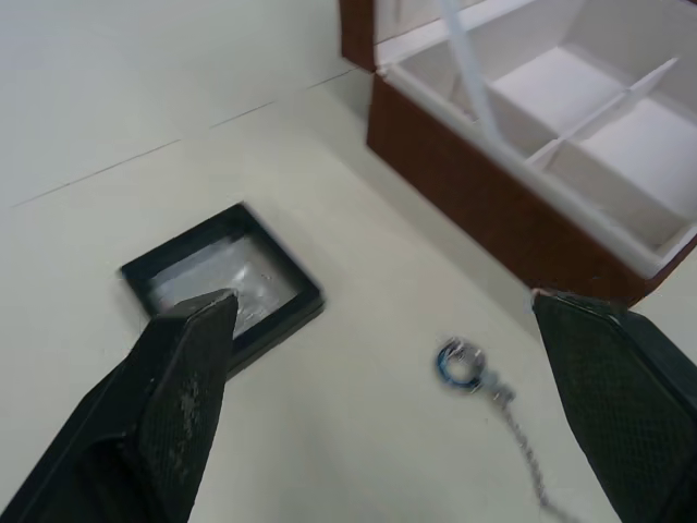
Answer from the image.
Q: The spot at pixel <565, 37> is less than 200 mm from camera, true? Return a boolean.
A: false
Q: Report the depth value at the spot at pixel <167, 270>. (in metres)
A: 0.208 m
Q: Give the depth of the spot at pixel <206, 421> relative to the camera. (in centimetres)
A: 7.9 cm
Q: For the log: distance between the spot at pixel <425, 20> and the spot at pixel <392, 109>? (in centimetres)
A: 6.1 cm
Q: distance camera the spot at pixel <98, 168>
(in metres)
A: 0.265 m
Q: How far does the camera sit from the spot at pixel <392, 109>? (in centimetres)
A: 23.6 cm
